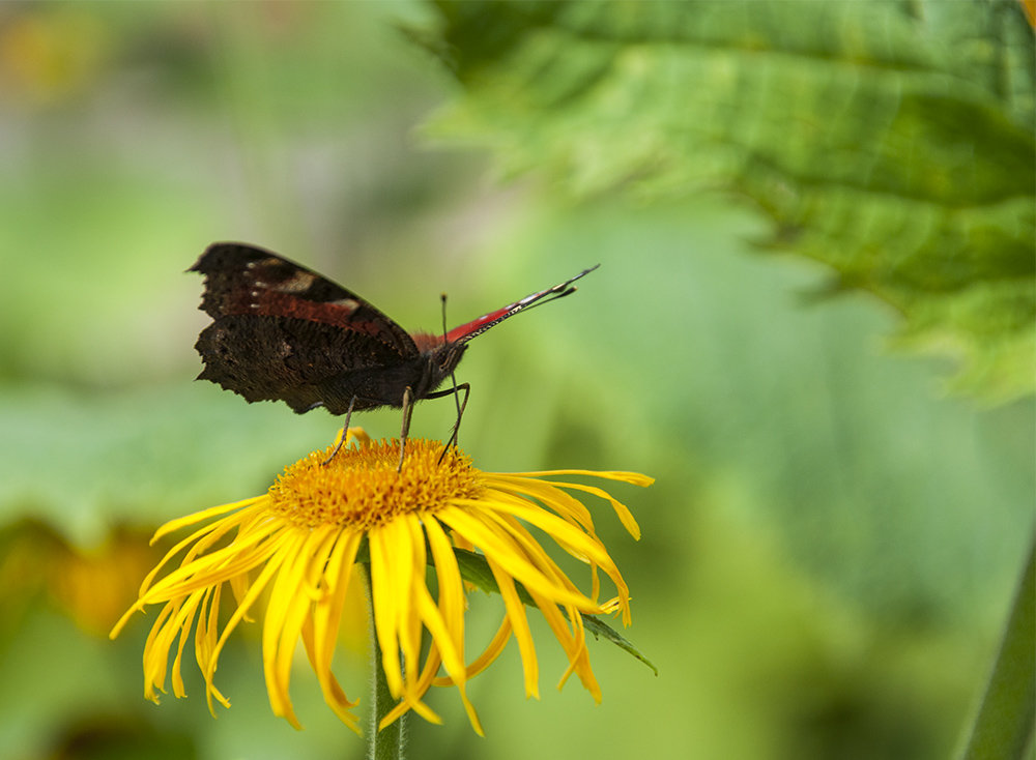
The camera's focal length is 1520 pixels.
[request] Which of the butterfly @ (324, 339) and the surface at (816, 17) is at the greater distance from the camera?
[reply] The surface at (816, 17)
[request] Which of the green leaf @ (487, 584) and the surface at (472, 22) is at the greater distance from the camera?
[reply] The surface at (472, 22)
[request] Which of the surface at (1026, 226) and the yellow flower @ (397, 549) is at the greater distance from the camera?
[reply] The surface at (1026, 226)
[request] the depth at the surface at (823, 151)? Round it.
[reply] 24cm
[request] In the actual world, the green leaf @ (487, 584) is how far from the butterfly @ (324, 339)? Round it.
[reply] 4cm
[request] The surface at (1026, 226) is how far from the yellow flower @ (397, 549)? Round it.
[reply] 12cm
[request] How far would I have to move to get from the surface at (472, 22) to the surface at (816, 17) in a straight line? Round it.
[reply] 5cm
